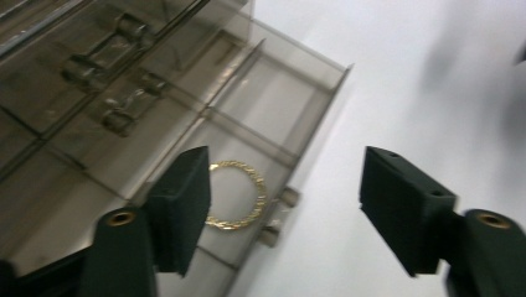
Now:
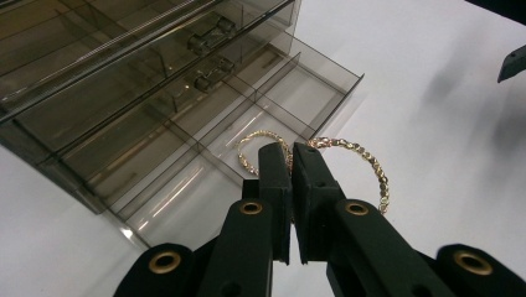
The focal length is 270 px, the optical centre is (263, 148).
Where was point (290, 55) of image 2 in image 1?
[250, 44]
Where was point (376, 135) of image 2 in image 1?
[370, 143]
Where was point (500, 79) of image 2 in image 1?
[522, 60]
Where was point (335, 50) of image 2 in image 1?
[308, 29]
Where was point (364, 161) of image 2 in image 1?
hidden
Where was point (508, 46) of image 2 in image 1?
[504, 5]
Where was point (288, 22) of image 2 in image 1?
[242, 0]
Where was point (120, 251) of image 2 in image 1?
out of view
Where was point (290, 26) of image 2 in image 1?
[246, 4]
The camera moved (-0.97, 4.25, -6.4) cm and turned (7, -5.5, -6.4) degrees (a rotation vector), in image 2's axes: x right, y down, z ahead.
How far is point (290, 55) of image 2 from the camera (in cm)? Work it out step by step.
Same point in image 1: (250, 44)
Lens distortion: small
Without the rotation = (250, 44) rotated by (-7, 5.5, 6.4) degrees = (285, 81)
Disparity in y = 81 - 55 = 26 px
Pixels from centre = 81 - 148 = -67 px
Depth = (focal length · move down - pixels from centre · move ahead) / disparity = (270 · 4.25 - (-67) · (-6.4)) / 26 = (1147.5 - 428.8) / 26 = 718.7 / 26 = 27.6 cm
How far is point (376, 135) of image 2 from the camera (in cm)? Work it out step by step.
Same point in image 1: (370, 143)
Lens distortion: small
Without the rotation = (370, 143) rotated by (-7, 5.5, 6.4) degrees = (400, 191)
Disparity in y = 191 - 135 = 56 px
Pixels from centre = 191 - 148 = 43 px
Depth = (focal length · move down - pixels from centre · move ahead) / disparity = (270 · 4.25 - 43 · (-6.4)) / 56 = (1147.5 - (-275.2)) / 56 = 1422.7 / 56 = 25.4 cm
